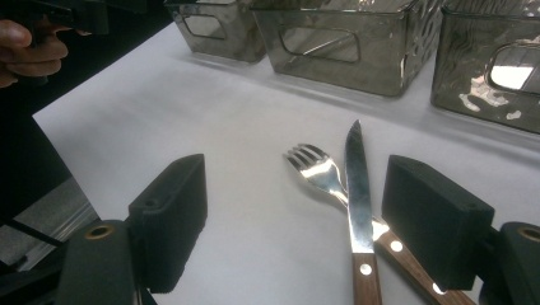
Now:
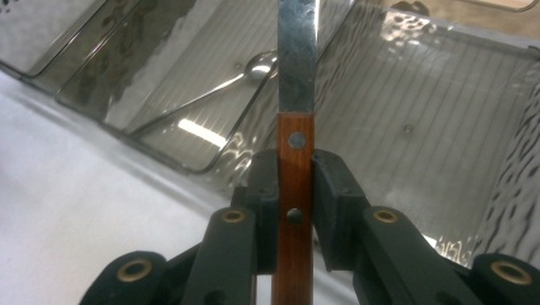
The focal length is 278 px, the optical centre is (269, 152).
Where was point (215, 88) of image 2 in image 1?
hidden
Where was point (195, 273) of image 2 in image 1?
on the gripper
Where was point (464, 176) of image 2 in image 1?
out of view
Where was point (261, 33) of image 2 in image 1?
out of view
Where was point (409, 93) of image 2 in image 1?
out of view
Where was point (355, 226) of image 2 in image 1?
on the gripper
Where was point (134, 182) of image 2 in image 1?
[289, 96]
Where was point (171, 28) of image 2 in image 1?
out of view
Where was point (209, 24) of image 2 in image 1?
out of view
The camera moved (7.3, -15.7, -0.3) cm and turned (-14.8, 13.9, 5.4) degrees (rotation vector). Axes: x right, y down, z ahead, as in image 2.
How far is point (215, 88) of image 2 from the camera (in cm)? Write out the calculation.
Same point in image 1: hidden, so can't triangulate
Estimated depth ~ 29.1 cm
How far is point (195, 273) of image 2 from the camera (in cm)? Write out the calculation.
Same point in image 1: it moves with the camera, so can't triangulate
Estimated depth ~ 5.0 cm
